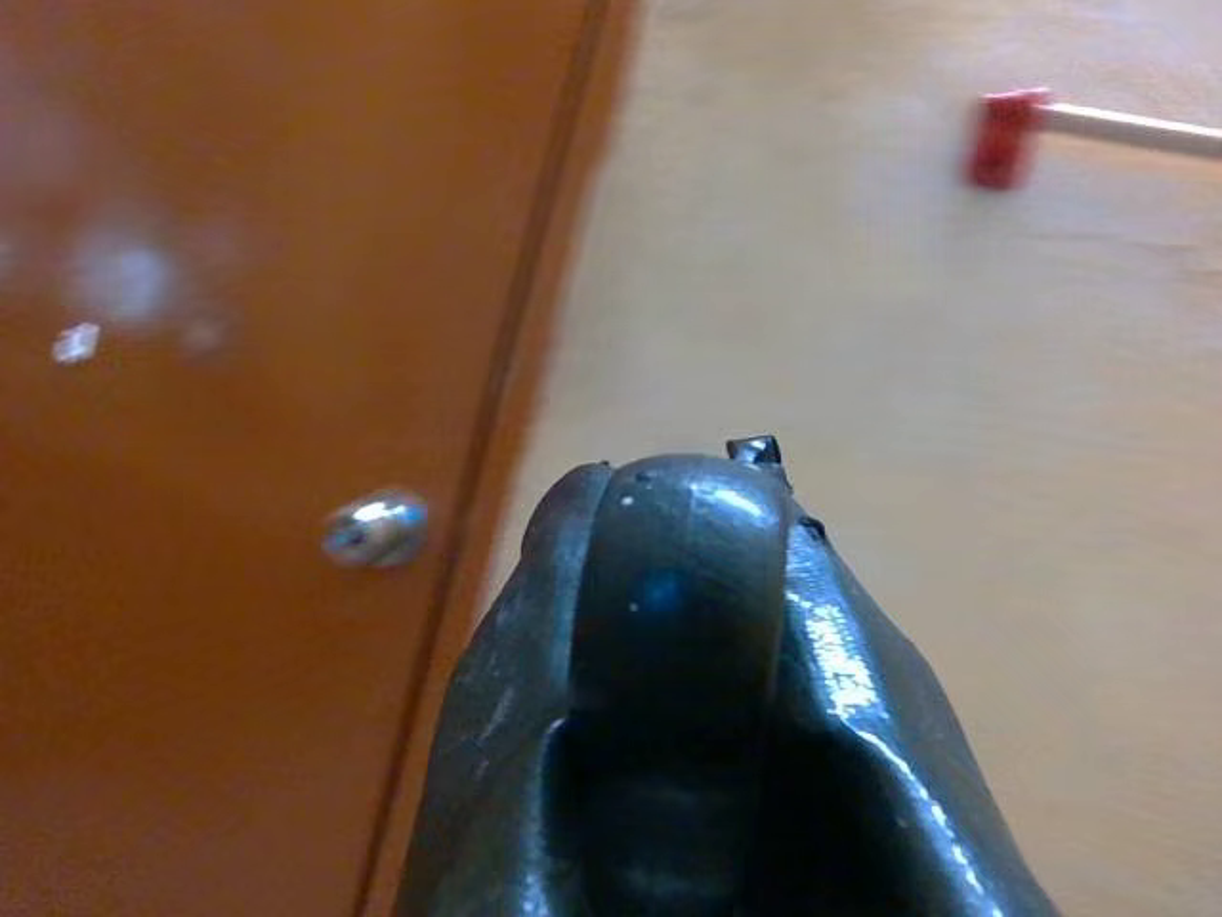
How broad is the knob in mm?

54 mm

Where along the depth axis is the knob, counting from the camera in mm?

590 mm

